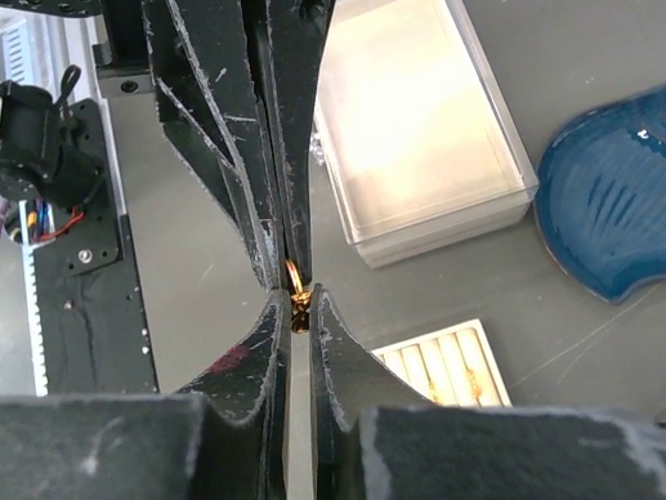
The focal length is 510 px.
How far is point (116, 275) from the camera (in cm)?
51.1
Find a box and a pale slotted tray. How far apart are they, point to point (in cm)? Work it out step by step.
Box: pixel (427, 161), depth: about 40.8 cm
Pale slotted tray: pixel (450, 365), depth: about 40.3 cm
Difference in the image plane: about 16.4 cm
Depth difference = 40.8 - 40.3 = 0.5 cm
Straight-line distance = sqrt(difference in the image plane^2 + depth difference^2) = sqrt(16.4^2 + 0.5^2) = 16.4 cm
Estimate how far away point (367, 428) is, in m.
0.034
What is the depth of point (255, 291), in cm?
47.4
